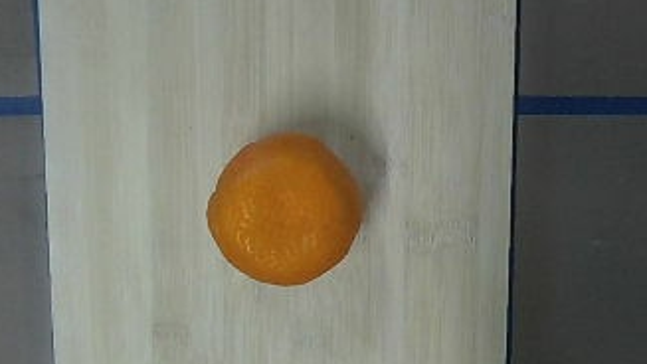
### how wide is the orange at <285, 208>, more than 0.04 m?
yes

